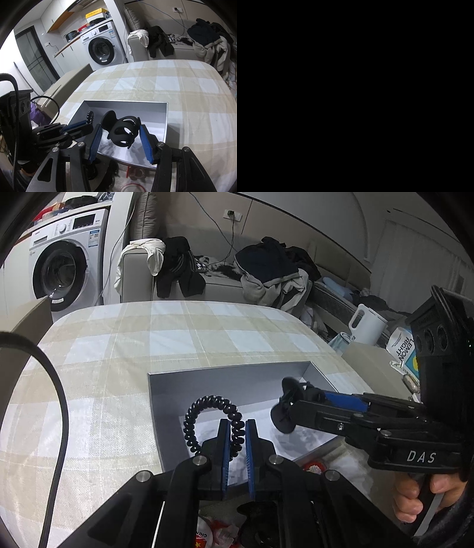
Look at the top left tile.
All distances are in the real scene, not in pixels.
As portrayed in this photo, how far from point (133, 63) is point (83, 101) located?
341 mm

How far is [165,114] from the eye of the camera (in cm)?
14.7

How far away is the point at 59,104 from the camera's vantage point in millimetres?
414

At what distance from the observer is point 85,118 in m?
0.209

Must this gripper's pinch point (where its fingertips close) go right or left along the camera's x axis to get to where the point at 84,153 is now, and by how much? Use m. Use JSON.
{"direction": "left", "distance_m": 0.033}

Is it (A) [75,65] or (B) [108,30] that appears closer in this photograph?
(B) [108,30]

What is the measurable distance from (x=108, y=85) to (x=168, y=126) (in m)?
0.261

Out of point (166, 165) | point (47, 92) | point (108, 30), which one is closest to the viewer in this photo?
point (166, 165)

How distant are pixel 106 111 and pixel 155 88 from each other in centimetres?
15.4

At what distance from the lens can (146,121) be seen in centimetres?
18.4

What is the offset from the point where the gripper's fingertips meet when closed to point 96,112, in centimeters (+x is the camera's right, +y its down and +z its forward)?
(-6.5, -0.9, 10.2)

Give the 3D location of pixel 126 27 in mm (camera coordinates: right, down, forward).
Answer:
(68, -989, 904)

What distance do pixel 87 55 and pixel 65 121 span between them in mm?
1523

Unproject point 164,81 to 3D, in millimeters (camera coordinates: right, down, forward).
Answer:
(137, -66, 262)

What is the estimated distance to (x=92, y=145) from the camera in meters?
0.075

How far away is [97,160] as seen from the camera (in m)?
0.156

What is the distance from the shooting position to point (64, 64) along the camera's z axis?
1759mm

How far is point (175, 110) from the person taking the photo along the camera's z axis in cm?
18.2

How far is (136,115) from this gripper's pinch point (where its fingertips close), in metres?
0.060

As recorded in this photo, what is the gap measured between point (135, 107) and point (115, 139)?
77 mm

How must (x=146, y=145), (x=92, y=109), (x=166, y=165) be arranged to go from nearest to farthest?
(x=166, y=165) → (x=146, y=145) → (x=92, y=109)

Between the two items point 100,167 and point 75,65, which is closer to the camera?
point 100,167

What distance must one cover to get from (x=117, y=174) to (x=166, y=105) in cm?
14.7

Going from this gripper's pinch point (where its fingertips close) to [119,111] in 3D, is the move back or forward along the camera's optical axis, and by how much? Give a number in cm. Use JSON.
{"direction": "forward", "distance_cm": 6.0}

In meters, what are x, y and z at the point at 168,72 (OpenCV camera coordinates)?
(0.174, -0.110, 0.289)

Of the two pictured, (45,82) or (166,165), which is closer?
(166,165)

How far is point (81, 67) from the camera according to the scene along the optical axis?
1.931 feet
